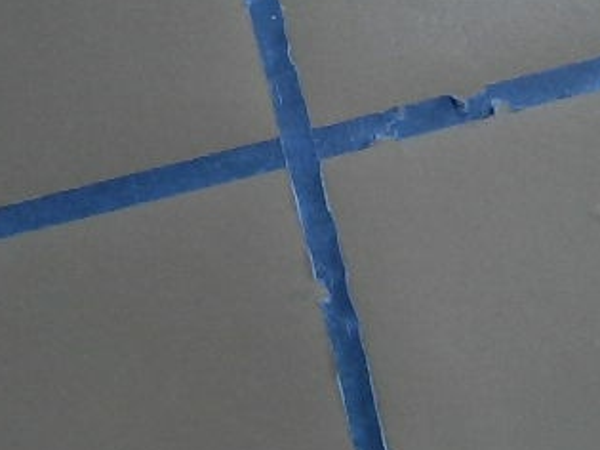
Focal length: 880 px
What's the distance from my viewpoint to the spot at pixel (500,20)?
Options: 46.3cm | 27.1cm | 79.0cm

27.1cm

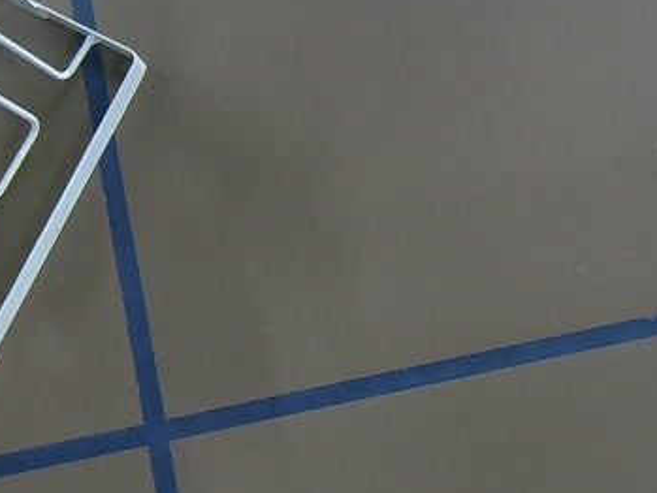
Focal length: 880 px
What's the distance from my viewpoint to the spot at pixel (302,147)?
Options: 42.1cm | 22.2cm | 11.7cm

42.1cm

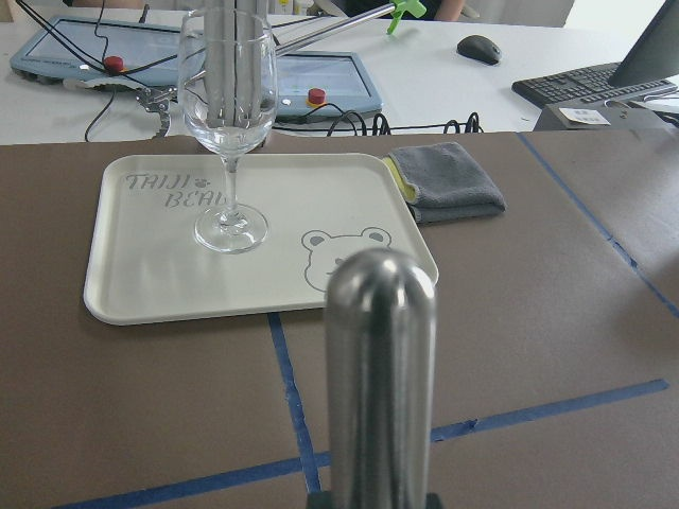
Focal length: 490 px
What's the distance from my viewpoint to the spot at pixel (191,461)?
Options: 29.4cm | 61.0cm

29.4cm

